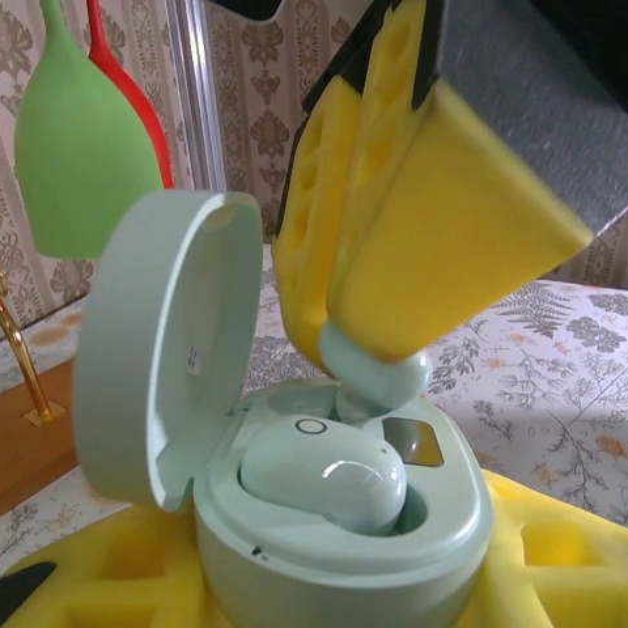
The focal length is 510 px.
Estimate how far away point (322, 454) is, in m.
0.062
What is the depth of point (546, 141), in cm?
7.5
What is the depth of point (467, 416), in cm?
43.1
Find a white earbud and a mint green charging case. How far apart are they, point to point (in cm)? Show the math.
White earbud: at (330, 470), depth ≈ 6.0 cm
Mint green charging case: at (165, 424), depth ≈ 7.2 cm
Gap in the image plane ≈ 2.4 cm
Depth gap = 7.2 - 6.0 = 1.2 cm
Distance = sqrt(gap in the image plane^2 + depth gap^2) = sqrt(2.4^2 + 1.2^2) = 2.7 cm
